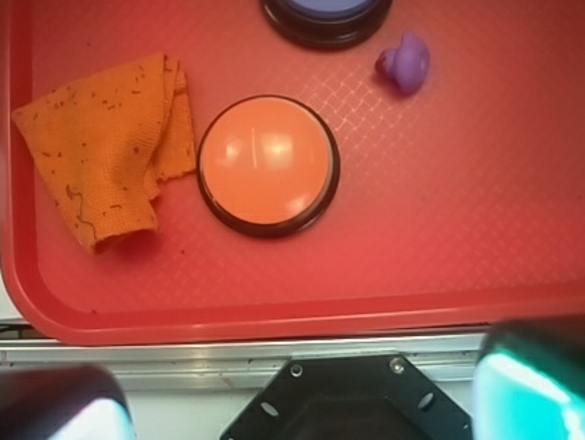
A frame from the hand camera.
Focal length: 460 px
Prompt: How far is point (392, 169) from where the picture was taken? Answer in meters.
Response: It's 0.350m away.

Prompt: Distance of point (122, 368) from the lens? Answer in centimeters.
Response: Approximately 34.5cm.

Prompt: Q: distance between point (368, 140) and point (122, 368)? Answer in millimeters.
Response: It's about 257mm.

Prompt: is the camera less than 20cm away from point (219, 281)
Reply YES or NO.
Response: NO.

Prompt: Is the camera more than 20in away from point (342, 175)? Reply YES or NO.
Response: NO.

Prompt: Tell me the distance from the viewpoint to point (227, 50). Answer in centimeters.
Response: Estimated at 35.7cm.

